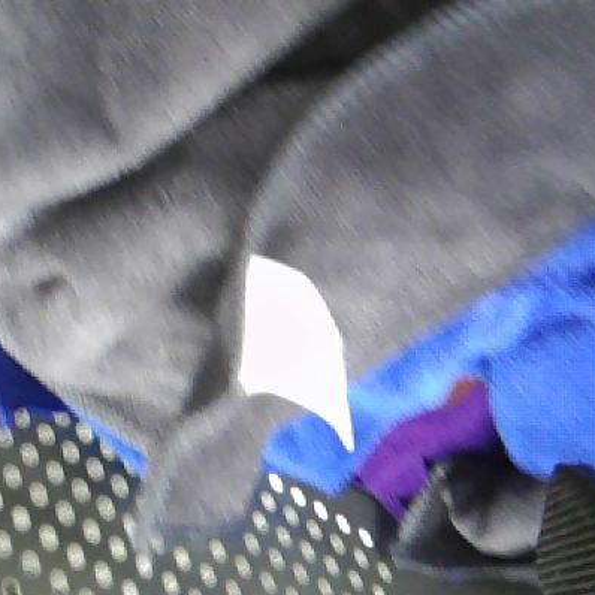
Prompt: If the gripper moves 140 millimeters in the direction it points, is it still short of the towel seen at 76,224, or not?
1) No
2) Yes
Response: 1) No

Prompt: lateral delta fingertips to the blue cloth seen at 568,374
1) 87 millimeters left
2) 87 millimeters right
Response: 2) 87 millimeters right

Prompt: How far in the gripper's pointing direction does the blue cloth seen at 568,374 lie beyond the fingertips?
1) 52 millimeters
2) 79 millimeters
Response: 2) 79 millimeters

Prompt: Determine the vertical component, in the gripper camera image, of the towel seen at 76,224's offset from the gripper's pointing line.
1) 31 millimeters up
2) 31 millimeters down
Response: 1) 31 millimeters up

Prompt: From fingertips to the grey basket seen at 76,585, what's the distance?
1) 66 millimeters
2) 144 millimeters
3) 30 millimeters
4) 314 millimeters
Response: 2) 144 millimeters

Prompt: Guess how far the white tag seen at 290,343 is from the lens.
1) 94 millimeters
2) 52 millimeters
3) 171 millimeters
Response: 3) 171 millimeters

